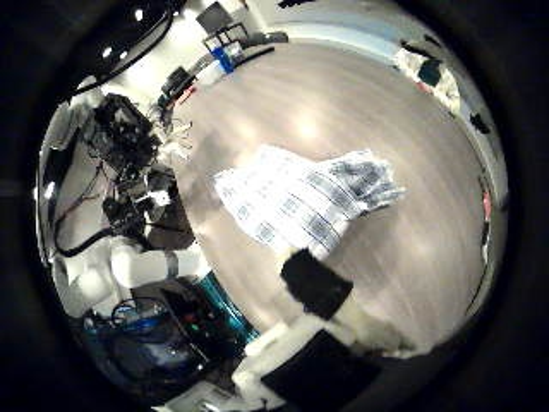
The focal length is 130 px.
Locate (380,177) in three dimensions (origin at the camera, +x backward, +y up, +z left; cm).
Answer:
(-21.6, 5.2, -22.9)

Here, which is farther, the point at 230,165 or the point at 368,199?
the point at 230,165

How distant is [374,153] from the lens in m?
0.253

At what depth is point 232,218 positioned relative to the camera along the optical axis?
1.133ft

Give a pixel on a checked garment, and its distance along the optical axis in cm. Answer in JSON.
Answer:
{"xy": [309, 198], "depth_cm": 21.8}

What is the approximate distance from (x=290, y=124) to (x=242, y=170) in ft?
0.675

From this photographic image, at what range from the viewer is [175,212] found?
1560mm

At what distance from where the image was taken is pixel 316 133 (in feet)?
1.037

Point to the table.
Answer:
(412, 121)

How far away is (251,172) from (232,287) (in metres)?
0.303

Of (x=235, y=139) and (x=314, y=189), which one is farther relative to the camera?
(x=235, y=139)

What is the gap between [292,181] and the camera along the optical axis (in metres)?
0.241

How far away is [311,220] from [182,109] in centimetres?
113.8

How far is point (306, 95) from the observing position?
35.9cm

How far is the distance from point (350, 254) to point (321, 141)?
28.0cm

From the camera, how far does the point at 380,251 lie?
211 mm

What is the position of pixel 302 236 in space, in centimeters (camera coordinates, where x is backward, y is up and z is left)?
(-20.6, -5.5, -5.3)

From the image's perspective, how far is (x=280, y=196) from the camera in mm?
243
